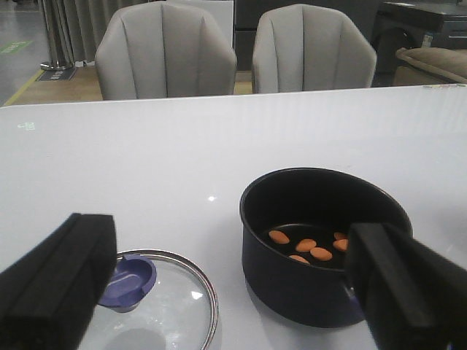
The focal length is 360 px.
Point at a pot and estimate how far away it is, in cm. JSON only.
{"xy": [314, 203], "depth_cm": 45.8}
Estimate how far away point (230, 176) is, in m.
0.585
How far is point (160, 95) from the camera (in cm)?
134.6
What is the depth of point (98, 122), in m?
0.753
